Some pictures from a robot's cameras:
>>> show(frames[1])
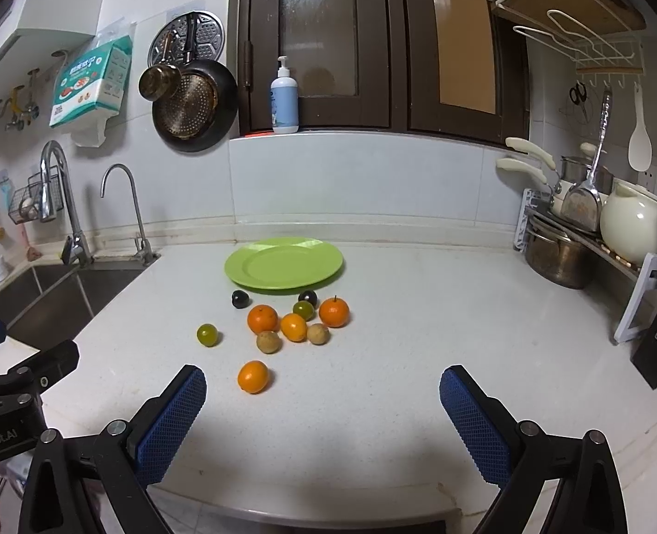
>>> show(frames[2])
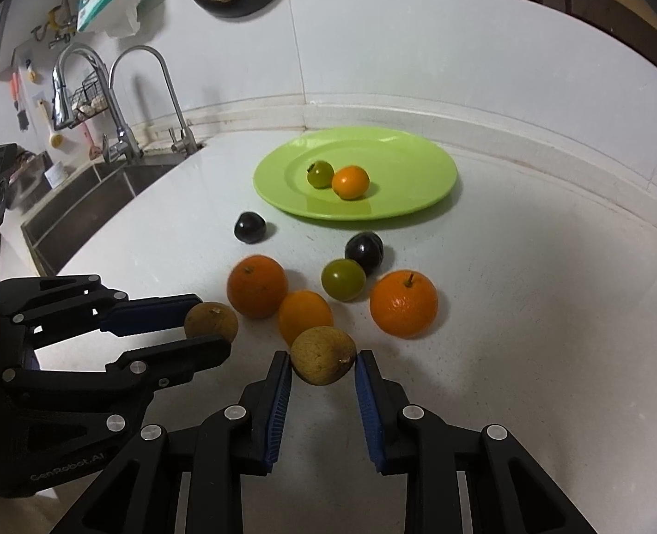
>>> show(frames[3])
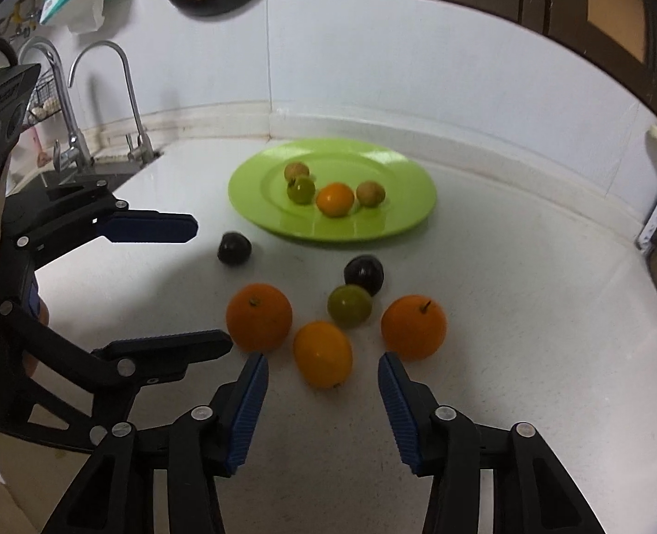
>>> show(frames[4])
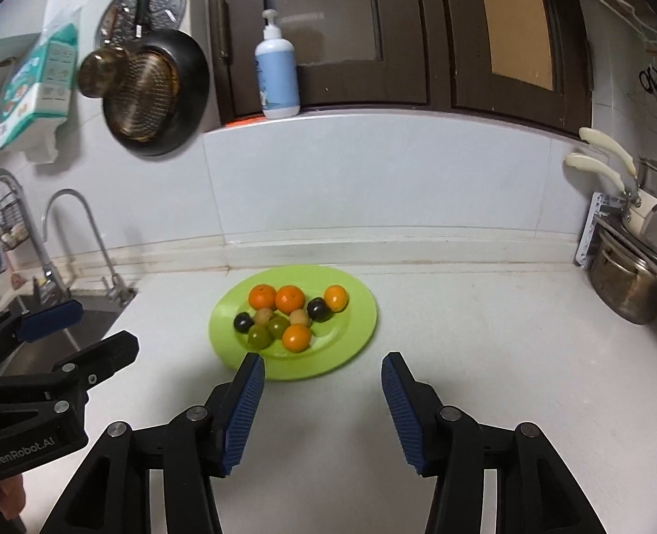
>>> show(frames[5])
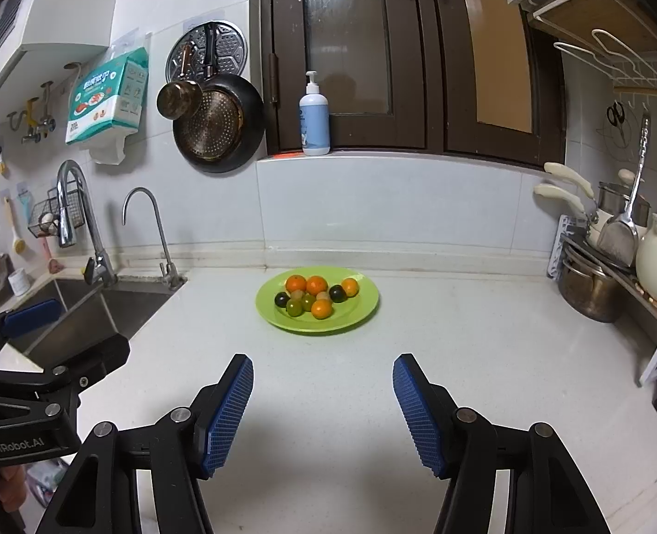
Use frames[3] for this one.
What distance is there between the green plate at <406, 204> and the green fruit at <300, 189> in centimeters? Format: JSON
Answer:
{"value_cm": 10.0}
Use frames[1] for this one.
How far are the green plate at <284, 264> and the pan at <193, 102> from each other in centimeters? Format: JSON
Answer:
{"value_cm": 39.8}
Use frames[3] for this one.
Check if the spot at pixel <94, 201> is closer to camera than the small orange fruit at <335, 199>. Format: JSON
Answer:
{"value": true}
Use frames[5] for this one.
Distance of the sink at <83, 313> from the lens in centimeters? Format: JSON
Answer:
{"value_cm": 50.5}
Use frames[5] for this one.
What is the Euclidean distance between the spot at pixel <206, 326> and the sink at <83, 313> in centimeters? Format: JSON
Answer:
{"value_cm": 40.4}
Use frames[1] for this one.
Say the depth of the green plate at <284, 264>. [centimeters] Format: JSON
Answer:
{"value_cm": 52.4}
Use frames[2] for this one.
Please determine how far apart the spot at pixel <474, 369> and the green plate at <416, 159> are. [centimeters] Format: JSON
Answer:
{"value_cm": 24.0}
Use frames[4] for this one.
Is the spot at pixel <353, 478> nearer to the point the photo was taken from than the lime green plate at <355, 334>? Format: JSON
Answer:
{"value": true}
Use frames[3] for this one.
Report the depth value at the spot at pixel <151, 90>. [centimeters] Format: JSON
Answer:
{"value_cm": 39.5}
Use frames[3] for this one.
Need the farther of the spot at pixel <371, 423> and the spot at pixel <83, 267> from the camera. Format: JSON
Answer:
{"value": "spot at pixel <83, 267>"}
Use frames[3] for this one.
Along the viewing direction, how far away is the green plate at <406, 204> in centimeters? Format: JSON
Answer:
{"value_cm": 26.1}
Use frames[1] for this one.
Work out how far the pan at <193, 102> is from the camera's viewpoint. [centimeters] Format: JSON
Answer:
{"value_cm": 47.6}
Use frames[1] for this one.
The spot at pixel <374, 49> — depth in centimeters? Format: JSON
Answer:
{"value_cm": 50.9}
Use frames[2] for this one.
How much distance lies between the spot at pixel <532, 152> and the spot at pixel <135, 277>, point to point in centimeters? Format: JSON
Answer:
{"value_cm": 48.6}
